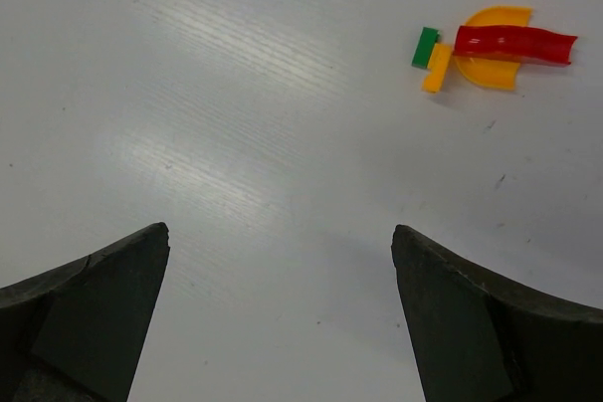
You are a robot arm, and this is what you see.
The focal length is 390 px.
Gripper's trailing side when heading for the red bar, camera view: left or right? left
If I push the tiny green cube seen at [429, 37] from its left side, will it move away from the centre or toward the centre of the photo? away from the centre
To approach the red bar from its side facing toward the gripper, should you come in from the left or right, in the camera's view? left
